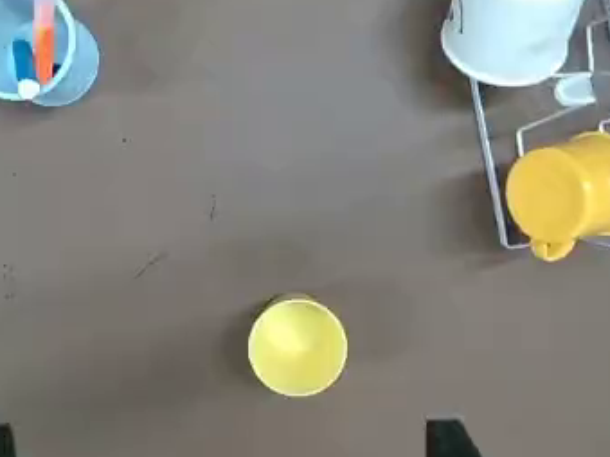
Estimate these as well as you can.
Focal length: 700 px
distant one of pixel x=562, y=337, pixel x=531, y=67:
pixel x=562, y=337
